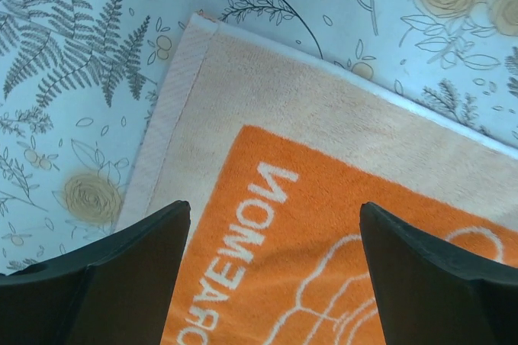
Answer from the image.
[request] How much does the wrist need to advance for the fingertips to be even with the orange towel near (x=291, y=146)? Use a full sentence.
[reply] The forward distance from the fingertips along the gripper's axis to the orange towel is 0.064 m.
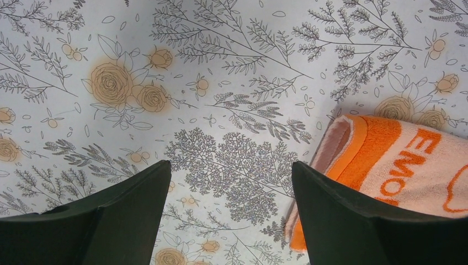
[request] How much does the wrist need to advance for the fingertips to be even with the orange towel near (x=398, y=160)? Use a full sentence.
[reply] The forward distance from the fingertips along the gripper's axis to the orange towel is 0.053 m.
